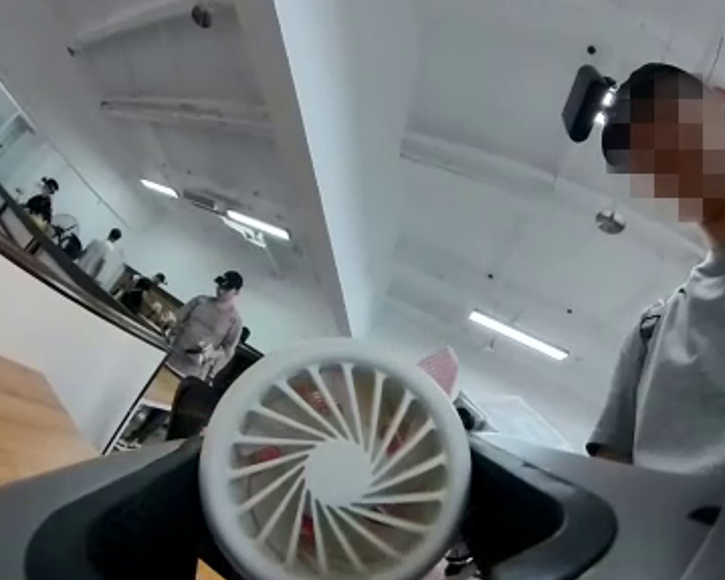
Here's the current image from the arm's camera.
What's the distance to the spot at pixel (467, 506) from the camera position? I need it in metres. 0.087
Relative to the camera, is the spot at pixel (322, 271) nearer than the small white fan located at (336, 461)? No.
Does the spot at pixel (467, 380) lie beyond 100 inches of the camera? Yes.
